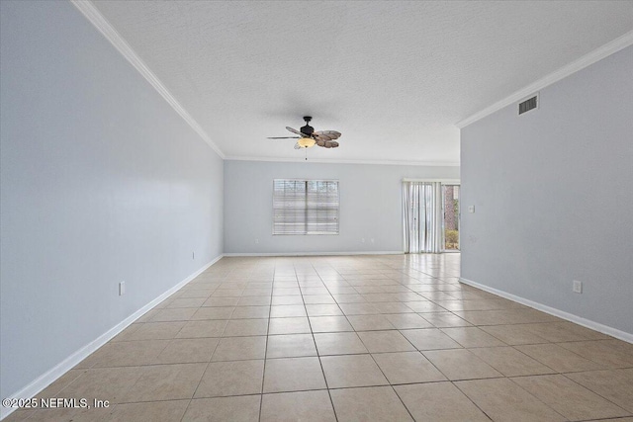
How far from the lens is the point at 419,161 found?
8430 millimetres

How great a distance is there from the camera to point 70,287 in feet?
6.63

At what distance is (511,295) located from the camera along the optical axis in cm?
377

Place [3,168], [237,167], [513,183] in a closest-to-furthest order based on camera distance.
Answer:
1. [3,168]
2. [513,183]
3. [237,167]

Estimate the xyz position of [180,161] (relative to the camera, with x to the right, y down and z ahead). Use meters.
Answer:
(-2.06, -0.75, 4.36)

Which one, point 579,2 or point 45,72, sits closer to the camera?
point 45,72

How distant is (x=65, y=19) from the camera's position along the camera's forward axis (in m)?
1.99

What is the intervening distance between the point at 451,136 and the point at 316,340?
5.03 m

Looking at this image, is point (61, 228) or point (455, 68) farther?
point (455, 68)

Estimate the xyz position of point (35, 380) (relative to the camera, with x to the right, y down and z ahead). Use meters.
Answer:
(-1.67, 1.01, 1.72)

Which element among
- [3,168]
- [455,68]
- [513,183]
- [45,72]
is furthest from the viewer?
[513,183]

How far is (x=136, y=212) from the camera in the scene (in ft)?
9.86

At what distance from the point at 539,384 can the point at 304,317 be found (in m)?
1.96

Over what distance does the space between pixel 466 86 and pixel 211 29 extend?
2942 mm

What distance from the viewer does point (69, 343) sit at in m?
2.02

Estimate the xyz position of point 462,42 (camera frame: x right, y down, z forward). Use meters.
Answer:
(1.33, -1.54, 2.63)

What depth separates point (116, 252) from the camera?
2602 millimetres

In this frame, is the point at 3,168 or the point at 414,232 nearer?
the point at 3,168

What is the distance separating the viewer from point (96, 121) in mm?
2326

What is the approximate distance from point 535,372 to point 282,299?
2.59 metres

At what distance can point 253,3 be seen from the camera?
7.11ft

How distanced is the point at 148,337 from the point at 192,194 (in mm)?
2859

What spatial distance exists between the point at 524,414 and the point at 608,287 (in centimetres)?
197
